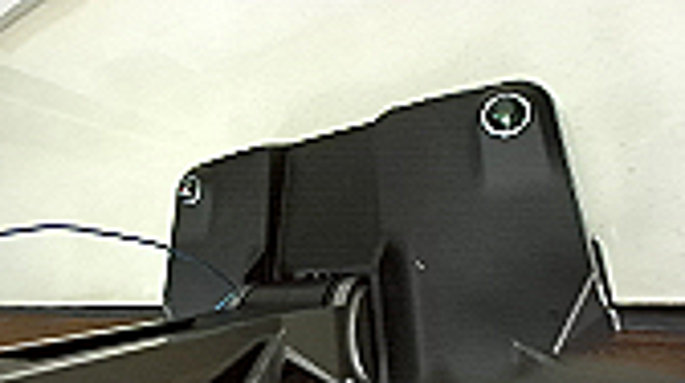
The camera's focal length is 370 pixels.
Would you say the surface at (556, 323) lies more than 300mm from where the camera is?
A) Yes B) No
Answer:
A
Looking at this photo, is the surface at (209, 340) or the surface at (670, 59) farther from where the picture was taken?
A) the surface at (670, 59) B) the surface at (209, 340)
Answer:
A
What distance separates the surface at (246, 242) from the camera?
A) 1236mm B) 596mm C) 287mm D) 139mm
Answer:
B
